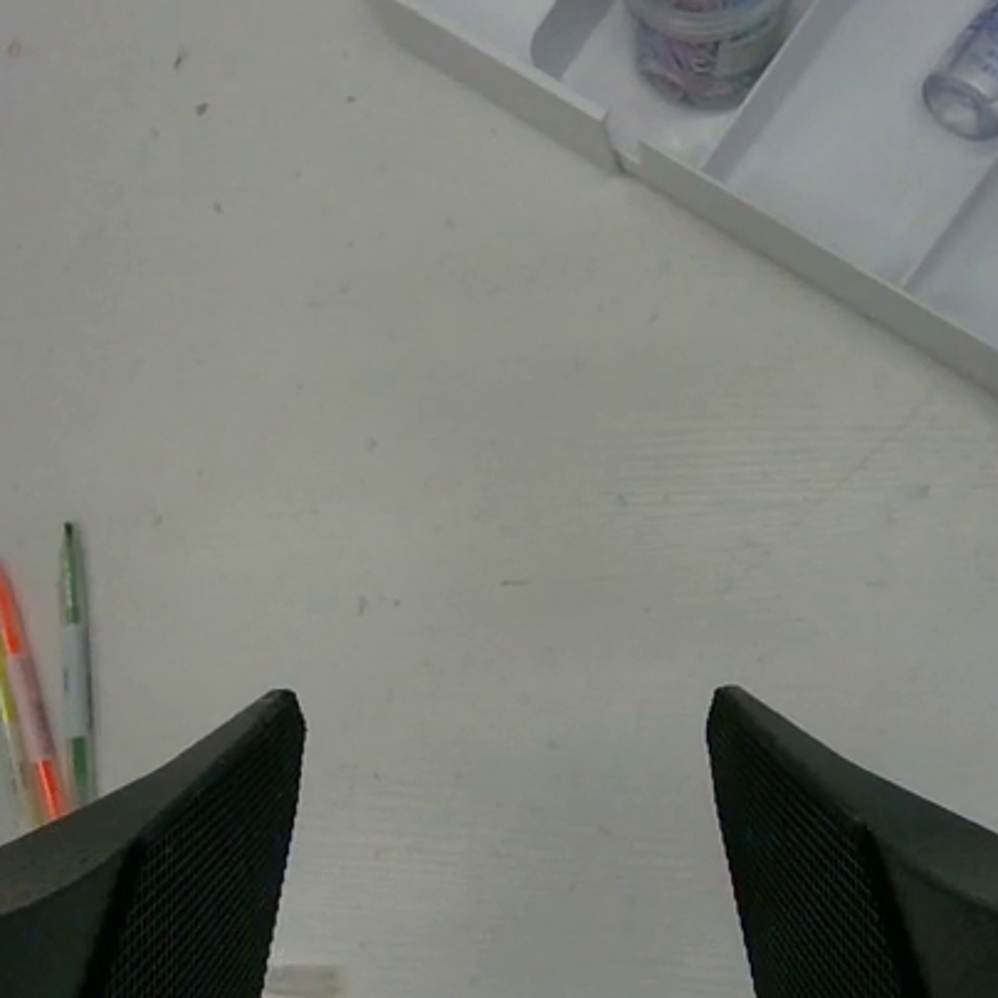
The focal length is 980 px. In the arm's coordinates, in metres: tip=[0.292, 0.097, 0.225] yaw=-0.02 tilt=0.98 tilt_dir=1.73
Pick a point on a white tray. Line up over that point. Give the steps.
White tray: at (831, 255)
Going straight down, the gripper lands at: (664, 660)
Error right in the picture ≈ 0.060 m
Error up in the picture ≈ 0.133 m
Picture right, in the arm's axes = (cos(yaw), sin(yaw)) = (cos(-0.02), sin(-0.02)) = (1.000, -0.020)
Picture up, in the arm's axes = (-sin(yaw), cos(yaw)) = (0.020, 1.000)
Move = error right × picture right + error up × picture up = 0.060 × (1.000, -0.020) + 0.133 × (0.020, 1.000) = (0.063, 0.132) m
Target = tip + move = (0.292, 0.097) + (0.063, 0.132) = (0.355, 0.229) m
Length of the move = √(0.063² + 0.132²) = 0.146 m
Already lined up (within 0.02 m)? 0.146 ≥ 0.02, so no
